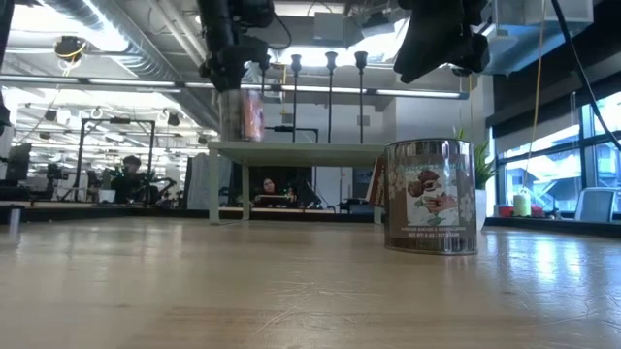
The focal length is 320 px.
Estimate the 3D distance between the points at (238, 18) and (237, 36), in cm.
5.6
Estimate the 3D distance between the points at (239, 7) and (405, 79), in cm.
37.5
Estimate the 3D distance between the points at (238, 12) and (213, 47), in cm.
8.5
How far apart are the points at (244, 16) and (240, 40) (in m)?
0.054
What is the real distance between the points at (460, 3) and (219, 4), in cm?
40.6
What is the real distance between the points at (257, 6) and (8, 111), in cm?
40.9
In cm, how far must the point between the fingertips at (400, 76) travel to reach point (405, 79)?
0.9
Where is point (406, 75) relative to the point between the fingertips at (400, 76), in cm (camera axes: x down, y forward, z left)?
-0.3, 0.7, -0.8
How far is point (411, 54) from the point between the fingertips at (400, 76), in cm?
2.6
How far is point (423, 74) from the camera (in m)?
0.339
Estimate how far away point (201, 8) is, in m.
0.539
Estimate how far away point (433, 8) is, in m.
0.306
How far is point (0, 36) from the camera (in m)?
0.407
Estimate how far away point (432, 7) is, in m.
0.306
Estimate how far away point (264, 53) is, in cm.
58.9
